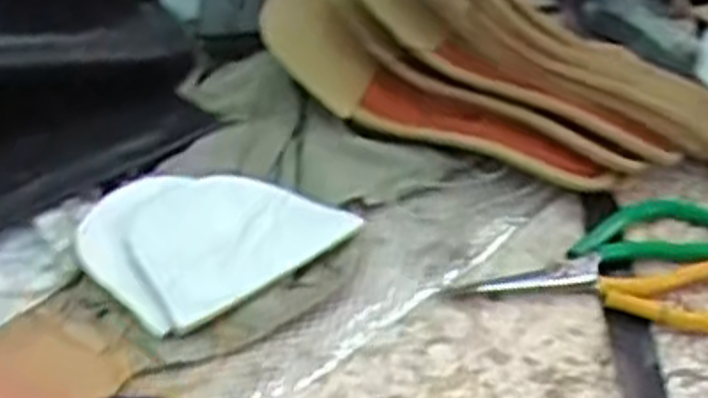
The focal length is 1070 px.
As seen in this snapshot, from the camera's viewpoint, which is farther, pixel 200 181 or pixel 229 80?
pixel 229 80

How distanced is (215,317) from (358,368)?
84mm

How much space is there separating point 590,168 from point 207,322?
0.256m

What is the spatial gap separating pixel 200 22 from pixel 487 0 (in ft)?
0.689

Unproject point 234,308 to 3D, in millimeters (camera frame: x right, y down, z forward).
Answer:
(-65, 60, 588)

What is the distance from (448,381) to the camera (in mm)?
555

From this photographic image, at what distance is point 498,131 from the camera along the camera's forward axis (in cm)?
68.2

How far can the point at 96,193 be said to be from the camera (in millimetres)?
650

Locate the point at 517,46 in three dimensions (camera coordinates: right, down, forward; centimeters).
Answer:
(11.0, -10.3, 72.2)

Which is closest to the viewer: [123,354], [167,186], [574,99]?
[123,354]

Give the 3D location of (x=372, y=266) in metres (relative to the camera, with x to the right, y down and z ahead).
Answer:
(0.011, 0.039, 0.625)

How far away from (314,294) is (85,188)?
0.524 ft

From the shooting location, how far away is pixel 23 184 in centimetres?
64.4

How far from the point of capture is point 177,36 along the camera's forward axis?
0.739m

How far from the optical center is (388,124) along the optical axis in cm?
69.6

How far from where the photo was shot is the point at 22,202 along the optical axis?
0.631 meters

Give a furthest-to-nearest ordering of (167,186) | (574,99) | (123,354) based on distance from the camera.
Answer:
(574,99)
(167,186)
(123,354)

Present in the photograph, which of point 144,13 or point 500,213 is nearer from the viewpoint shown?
point 500,213

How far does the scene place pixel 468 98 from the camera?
696 millimetres

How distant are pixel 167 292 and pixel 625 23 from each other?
1.455 ft

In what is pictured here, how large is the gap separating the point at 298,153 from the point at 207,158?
6.3 cm

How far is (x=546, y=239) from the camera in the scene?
639 millimetres

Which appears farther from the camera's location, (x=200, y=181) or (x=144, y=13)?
(x=144, y=13)
